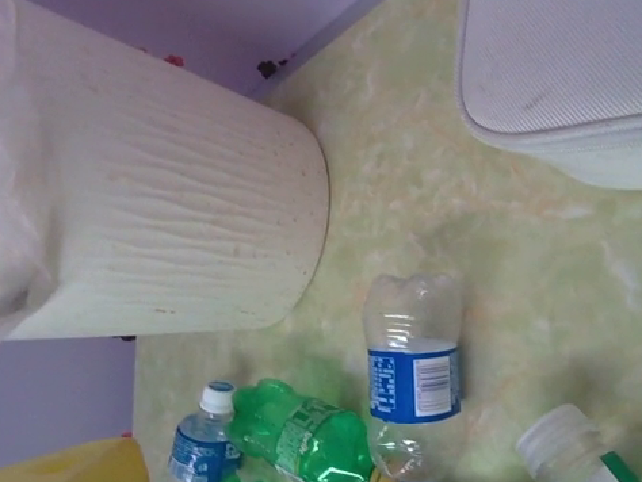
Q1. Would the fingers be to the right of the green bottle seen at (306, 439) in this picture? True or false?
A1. True

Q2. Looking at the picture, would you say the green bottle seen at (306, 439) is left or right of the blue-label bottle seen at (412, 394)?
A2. Left

